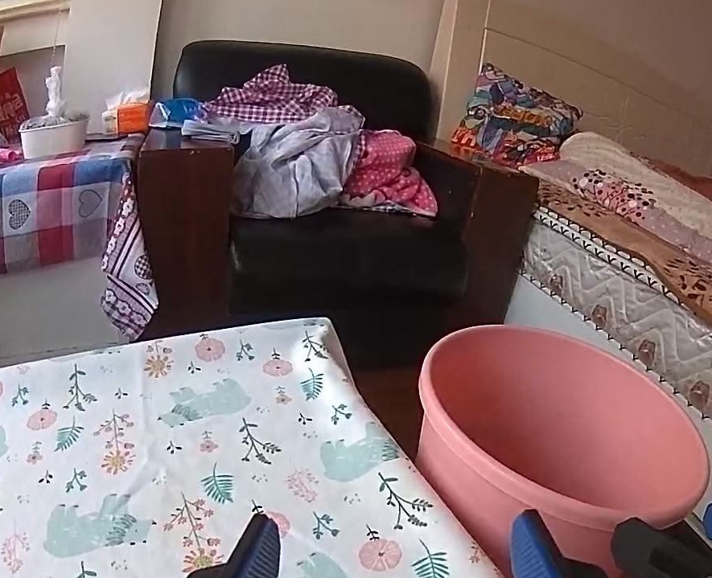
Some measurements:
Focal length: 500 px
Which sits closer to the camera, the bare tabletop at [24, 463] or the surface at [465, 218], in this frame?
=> bare tabletop at [24, 463]
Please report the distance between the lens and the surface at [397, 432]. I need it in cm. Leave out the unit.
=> 103.6
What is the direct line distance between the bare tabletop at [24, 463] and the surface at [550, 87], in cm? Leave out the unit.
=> 194.0
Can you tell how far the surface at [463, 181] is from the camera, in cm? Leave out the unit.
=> 117.2
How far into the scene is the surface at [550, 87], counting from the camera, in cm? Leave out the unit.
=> 169.6
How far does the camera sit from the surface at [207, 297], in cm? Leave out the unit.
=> 97.7
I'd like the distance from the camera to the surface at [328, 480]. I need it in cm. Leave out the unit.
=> 27.8
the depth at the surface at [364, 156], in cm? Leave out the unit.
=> 120.1
